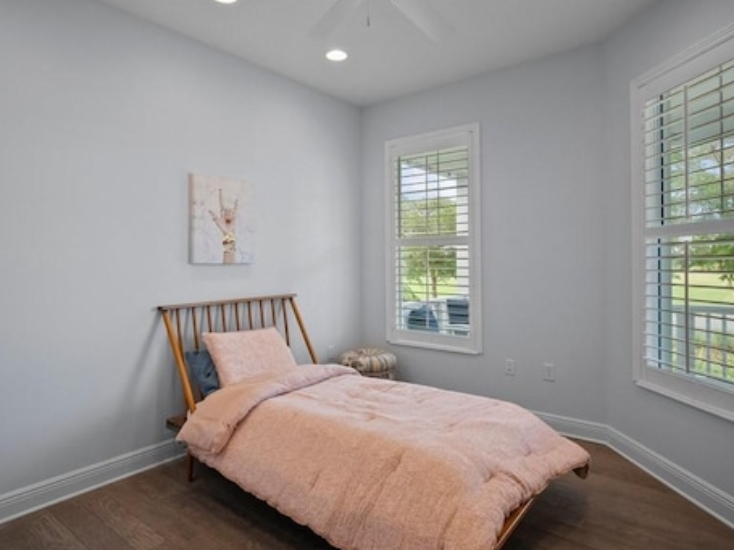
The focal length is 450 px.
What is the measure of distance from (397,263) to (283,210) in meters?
1.20

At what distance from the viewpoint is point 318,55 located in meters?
3.31

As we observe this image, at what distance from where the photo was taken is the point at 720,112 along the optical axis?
2248 millimetres

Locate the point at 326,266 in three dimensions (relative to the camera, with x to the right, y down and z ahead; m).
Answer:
(-0.37, -0.08, 4.13)

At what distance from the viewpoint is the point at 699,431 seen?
243 cm

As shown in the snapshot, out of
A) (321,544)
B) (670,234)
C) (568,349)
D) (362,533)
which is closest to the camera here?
(362,533)

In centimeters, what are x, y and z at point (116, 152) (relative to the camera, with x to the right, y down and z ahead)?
(-152, -75, 269)

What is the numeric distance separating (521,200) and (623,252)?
849mm

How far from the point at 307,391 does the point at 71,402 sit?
1317 mm

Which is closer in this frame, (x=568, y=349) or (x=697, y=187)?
(x=697, y=187)

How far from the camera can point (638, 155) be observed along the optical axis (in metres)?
2.80

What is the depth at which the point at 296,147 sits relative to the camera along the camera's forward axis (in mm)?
3830

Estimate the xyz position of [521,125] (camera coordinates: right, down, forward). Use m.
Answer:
(1.22, -1.18, 3.49)

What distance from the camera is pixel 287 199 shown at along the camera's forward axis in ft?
12.4

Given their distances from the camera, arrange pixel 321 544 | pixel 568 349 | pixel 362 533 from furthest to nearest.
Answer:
pixel 568 349 > pixel 321 544 > pixel 362 533

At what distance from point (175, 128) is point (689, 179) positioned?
10.3 feet

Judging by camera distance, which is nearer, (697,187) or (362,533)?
(362,533)

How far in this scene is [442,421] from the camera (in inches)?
88.3

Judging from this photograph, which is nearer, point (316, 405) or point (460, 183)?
point (316, 405)

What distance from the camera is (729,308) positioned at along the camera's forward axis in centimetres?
222

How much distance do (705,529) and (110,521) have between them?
9.59 feet

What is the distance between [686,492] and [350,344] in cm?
273

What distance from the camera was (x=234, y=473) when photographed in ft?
7.48
